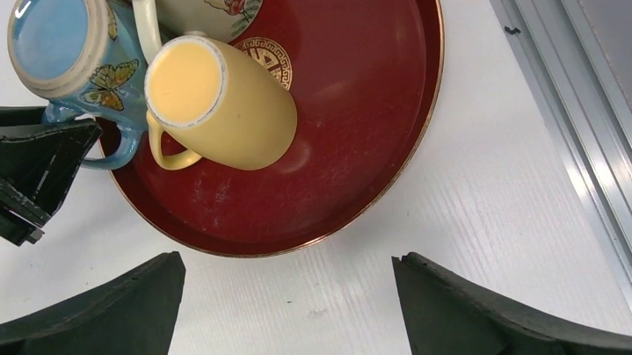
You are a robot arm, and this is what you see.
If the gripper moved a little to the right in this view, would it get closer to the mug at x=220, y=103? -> no
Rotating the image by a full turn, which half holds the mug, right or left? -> left
